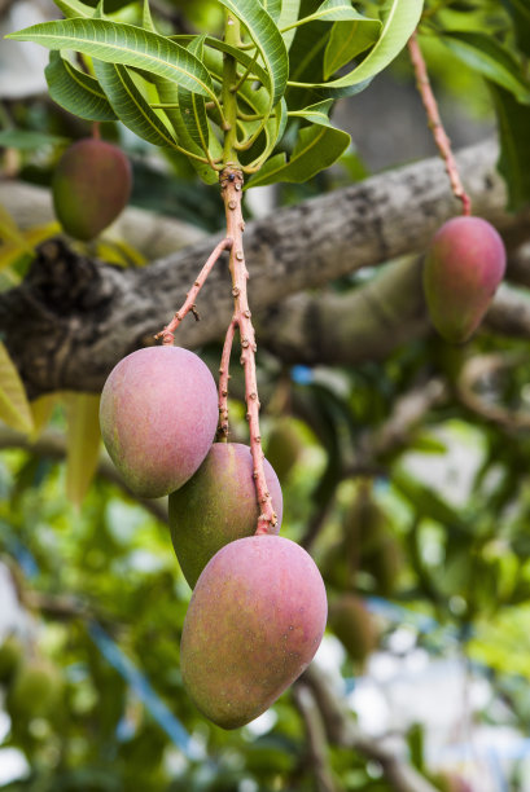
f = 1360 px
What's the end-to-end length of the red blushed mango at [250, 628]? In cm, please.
Roughly 10.2 centimetres
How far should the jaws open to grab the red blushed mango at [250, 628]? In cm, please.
Roughly 7.0 centimetres
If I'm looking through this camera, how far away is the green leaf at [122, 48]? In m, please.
Roughly 0.782 metres
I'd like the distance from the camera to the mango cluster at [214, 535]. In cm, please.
Roughly 76.5 centimetres
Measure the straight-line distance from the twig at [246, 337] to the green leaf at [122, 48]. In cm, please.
Roughly 18.9 centimetres
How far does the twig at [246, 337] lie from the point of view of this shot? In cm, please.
Roughly 73.7 centimetres
